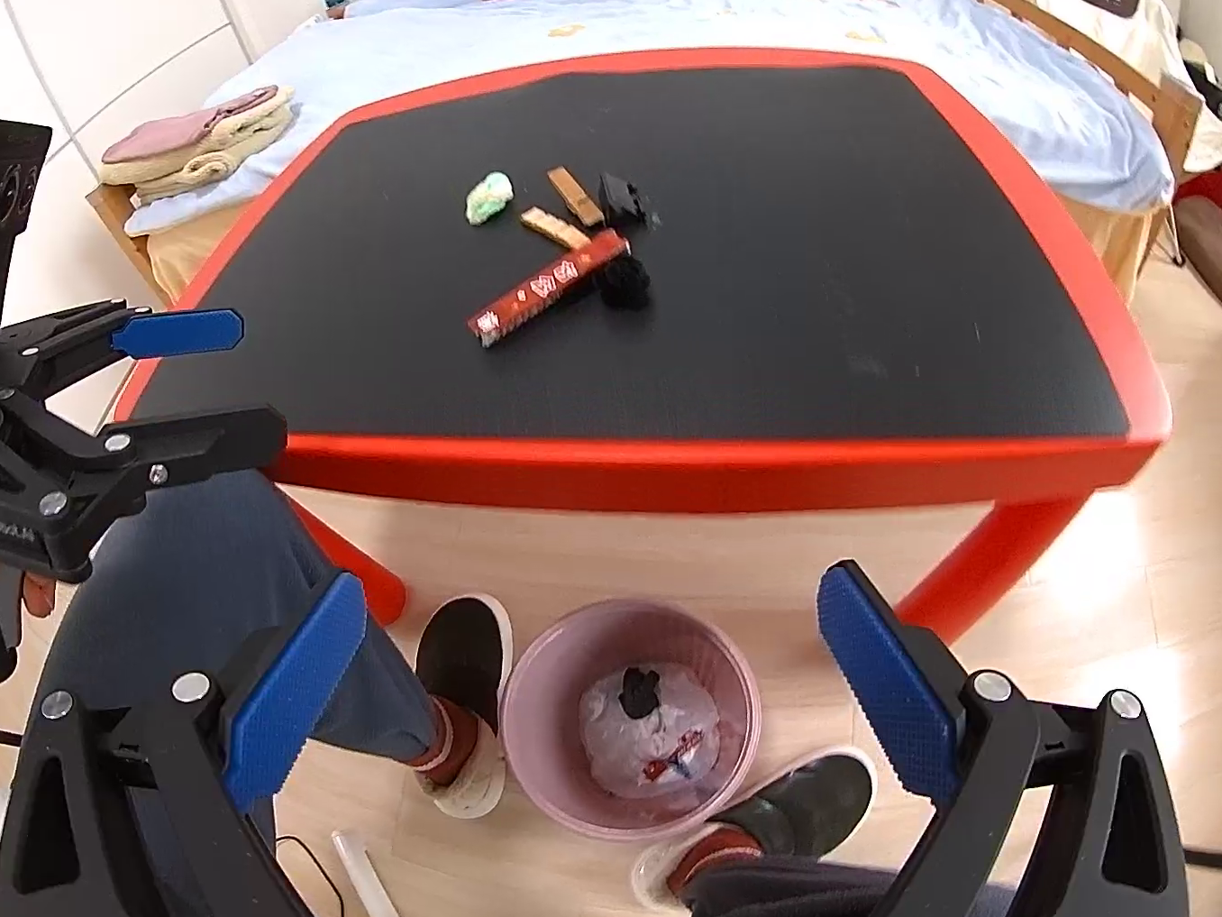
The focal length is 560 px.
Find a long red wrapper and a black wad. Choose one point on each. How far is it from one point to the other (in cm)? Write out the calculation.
Long red wrapper: at (550, 284), depth ≈ 27.7 cm
Black wad: at (624, 284), depth ≈ 26.7 cm
Difference across the image ≈ 3.7 cm
Depth difference = 27.7 − 26.7 = 1.0 cm
Distance = √(difference across the image² + depth difference²) = √(3.7² + 1.0²) = 3.8 cm
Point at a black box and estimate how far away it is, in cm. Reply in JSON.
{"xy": [622, 198], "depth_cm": 32.2}
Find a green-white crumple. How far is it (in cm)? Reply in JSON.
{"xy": [489, 198], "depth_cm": 34.5}
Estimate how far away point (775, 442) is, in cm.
21.5
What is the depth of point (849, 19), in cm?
74.7
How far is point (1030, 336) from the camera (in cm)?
21.6
